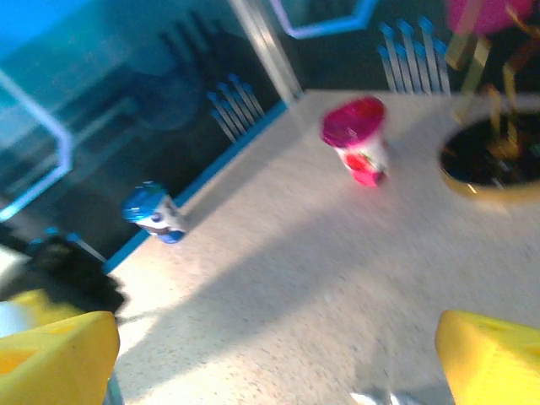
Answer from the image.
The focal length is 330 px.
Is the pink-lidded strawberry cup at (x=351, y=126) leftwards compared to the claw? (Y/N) N
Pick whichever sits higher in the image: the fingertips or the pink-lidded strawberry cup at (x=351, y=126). the pink-lidded strawberry cup at (x=351, y=126)
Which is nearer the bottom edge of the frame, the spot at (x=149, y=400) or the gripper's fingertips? the spot at (x=149, y=400)
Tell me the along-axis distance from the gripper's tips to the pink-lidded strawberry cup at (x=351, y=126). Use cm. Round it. 38
